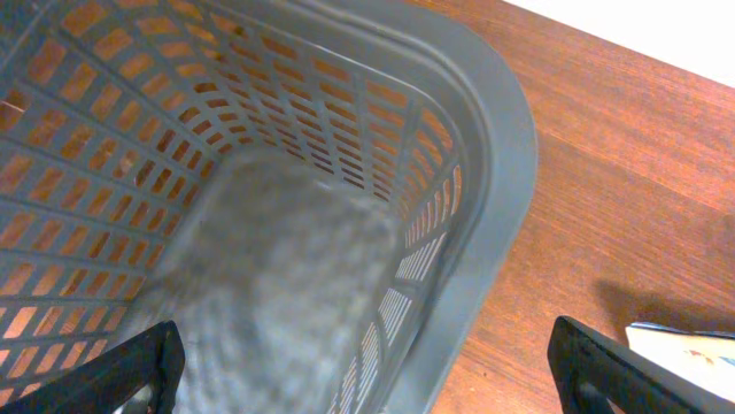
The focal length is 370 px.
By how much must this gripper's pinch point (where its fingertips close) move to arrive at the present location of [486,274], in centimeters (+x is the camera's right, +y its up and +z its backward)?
(4.4, 1.0, -4.0)

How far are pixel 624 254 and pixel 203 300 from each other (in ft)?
1.50

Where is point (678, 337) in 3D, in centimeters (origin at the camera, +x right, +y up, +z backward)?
(30.9, -12.9, -36.8)

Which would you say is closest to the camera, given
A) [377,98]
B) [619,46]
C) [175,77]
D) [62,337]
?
[377,98]

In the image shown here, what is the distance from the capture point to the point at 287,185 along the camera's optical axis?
415 millimetres

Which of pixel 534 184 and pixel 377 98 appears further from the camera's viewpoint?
pixel 377 98

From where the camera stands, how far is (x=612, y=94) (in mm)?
445

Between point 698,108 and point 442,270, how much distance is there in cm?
48.3

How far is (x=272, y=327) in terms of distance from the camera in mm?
383

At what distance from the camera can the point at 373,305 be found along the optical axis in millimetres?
377

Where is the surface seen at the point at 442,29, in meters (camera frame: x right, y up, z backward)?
(0.031, 0.076, -0.158)

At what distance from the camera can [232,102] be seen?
336mm

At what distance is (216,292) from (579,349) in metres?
0.38

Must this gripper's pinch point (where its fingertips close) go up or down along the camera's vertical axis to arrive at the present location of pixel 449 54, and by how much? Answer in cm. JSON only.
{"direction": "up", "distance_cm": 9.8}

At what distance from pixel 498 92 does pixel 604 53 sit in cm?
41.7

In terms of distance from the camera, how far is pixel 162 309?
1.298 ft

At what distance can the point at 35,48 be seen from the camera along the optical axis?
217 millimetres

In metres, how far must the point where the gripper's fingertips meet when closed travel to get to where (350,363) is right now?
0.30

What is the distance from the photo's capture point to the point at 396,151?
0.869 ft

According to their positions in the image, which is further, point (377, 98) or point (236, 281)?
point (236, 281)

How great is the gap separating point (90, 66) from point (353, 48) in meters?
0.19

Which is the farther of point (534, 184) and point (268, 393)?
point (268, 393)

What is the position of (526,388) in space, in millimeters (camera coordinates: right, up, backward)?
(162, -185, -381)

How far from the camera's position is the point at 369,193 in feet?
1.30

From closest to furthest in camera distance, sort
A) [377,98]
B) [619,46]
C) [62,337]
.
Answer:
[377,98] → [62,337] → [619,46]

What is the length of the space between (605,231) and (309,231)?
0.33 meters

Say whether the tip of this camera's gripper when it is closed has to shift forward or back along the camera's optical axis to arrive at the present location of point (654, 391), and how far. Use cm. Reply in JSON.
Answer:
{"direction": "back", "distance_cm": 3.4}
